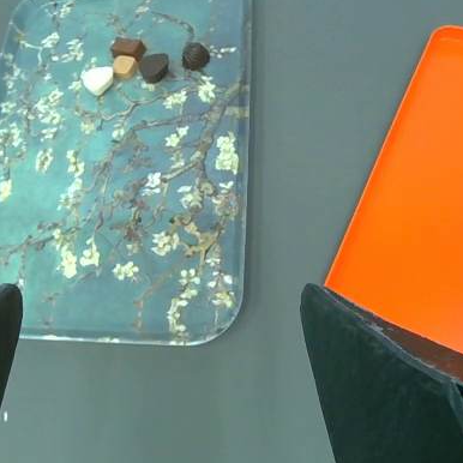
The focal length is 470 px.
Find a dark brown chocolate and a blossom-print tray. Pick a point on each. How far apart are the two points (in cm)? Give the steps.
Dark brown chocolate: pixel (125, 46), depth ≈ 52.2 cm
Blossom-print tray: pixel (103, 204), depth ≈ 46.7 cm
Difference in the image plane ≈ 18.0 cm
Depth difference = 52.2 − 46.7 = 5.5 cm
Straight-line distance = √(difference in the image plane² + depth difference²) = √(18.0² + 5.5²) = 18.8 cm
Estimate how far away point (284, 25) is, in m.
0.495
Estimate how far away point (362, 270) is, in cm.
37.9
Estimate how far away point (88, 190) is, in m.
0.478
